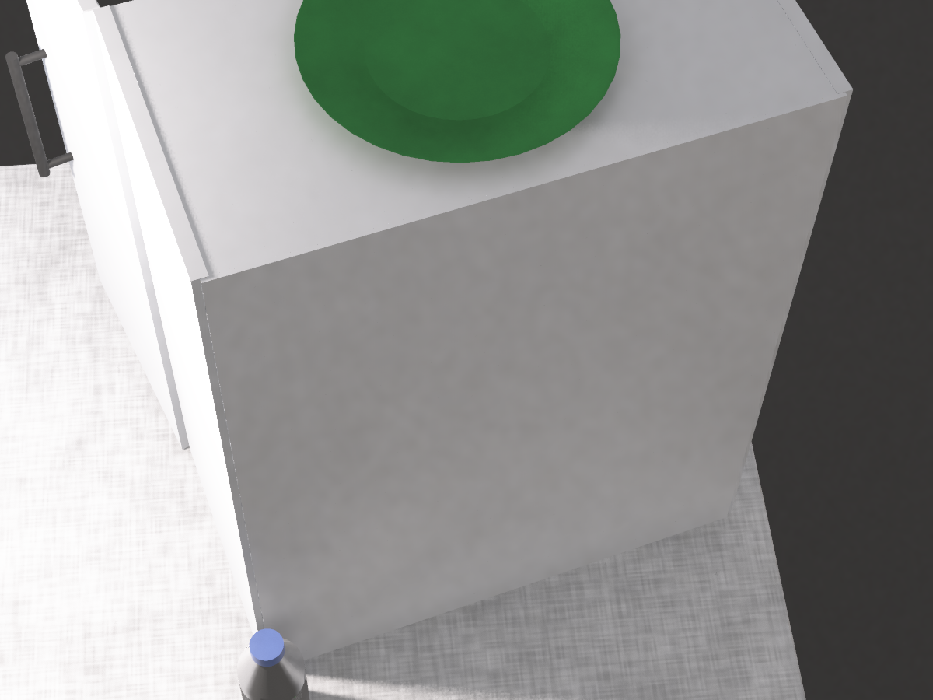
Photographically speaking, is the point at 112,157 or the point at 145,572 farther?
the point at 145,572

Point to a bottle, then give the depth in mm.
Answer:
[272,669], 1584 mm

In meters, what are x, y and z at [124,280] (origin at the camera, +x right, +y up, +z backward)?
(-0.332, 0.067, -1.761)

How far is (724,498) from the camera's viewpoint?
179.4cm

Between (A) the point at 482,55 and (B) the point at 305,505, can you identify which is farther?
(B) the point at 305,505

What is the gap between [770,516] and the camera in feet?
9.212

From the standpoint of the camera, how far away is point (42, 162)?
1.740 m

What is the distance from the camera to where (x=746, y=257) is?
56.37 inches

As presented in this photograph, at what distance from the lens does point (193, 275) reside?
3.950 feet

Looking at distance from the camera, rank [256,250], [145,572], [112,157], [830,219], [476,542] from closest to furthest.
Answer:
1. [256,250]
2. [112,157]
3. [476,542]
4. [145,572]
5. [830,219]

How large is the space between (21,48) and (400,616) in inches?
75.54

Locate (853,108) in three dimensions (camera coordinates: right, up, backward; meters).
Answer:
(0.695, 0.434, -3.266)

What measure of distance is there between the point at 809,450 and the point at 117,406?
4.392 feet

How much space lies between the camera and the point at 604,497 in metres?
1.692

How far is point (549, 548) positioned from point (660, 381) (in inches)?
10.50

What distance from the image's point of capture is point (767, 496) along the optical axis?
2.827m

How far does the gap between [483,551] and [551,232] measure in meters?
0.477

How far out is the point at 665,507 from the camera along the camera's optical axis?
1760 mm
